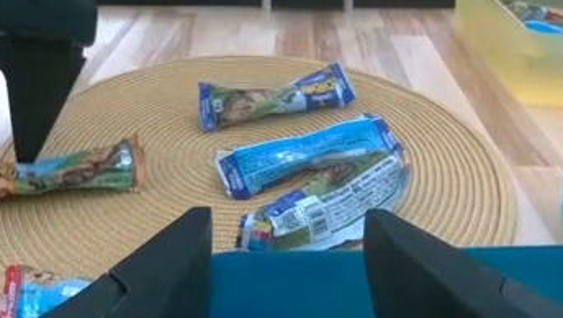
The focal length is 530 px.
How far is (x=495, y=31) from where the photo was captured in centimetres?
53.0

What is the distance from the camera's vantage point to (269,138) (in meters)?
0.414

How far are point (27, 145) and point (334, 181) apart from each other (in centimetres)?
19.4

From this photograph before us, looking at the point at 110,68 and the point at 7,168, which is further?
the point at 110,68

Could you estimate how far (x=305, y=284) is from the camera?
0.737ft

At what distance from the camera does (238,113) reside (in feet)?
1.385

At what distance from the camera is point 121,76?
50.7cm

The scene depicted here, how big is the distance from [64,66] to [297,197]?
162 millimetres

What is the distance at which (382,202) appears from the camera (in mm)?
330

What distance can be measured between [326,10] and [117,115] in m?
0.364

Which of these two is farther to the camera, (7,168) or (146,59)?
(146,59)

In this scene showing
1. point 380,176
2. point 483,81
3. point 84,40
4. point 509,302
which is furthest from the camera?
point 483,81

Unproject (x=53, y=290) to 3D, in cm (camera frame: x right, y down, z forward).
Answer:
(-11.0, 6.3, 24.8)

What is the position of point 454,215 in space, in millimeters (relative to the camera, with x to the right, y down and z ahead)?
(107, 35, 340)

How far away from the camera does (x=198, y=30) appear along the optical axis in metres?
0.631

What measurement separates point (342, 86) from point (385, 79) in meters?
0.076

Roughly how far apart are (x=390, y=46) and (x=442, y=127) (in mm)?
182

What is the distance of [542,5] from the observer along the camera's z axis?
689mm

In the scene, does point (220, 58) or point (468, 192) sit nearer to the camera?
point (468, 192)

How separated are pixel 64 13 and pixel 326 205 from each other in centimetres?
17.7

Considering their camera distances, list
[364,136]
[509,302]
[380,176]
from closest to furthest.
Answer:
1. [509,302]
2. [380,176]
3. [364,136]

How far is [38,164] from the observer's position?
0.341m

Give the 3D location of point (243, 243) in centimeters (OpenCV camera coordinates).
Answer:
(-2.1, 4.5, 28.6)
